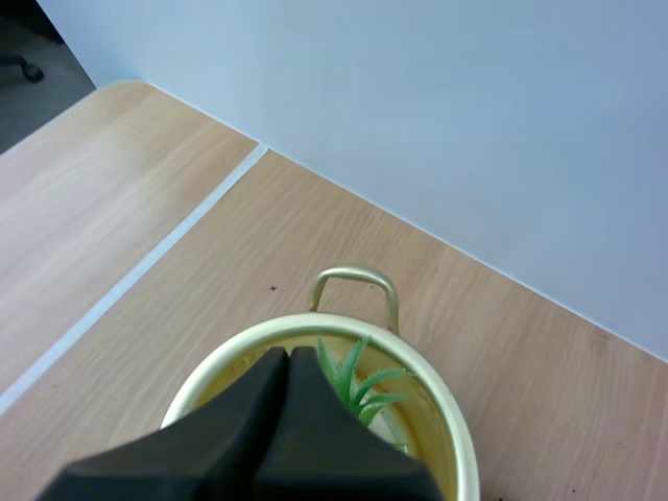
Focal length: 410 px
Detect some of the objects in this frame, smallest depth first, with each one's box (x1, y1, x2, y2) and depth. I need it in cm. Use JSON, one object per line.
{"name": "gold metal pot", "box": [162, 265, 479, 501], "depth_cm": 22.5}
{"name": "black chair caster", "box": [22, 63, 44, 84], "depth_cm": 157.2}

